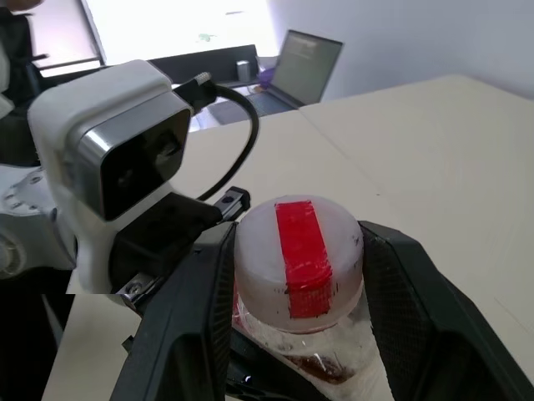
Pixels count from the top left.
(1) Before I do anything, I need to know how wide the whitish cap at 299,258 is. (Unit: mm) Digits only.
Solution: 33
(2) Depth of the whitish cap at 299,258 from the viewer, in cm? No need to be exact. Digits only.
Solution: 8
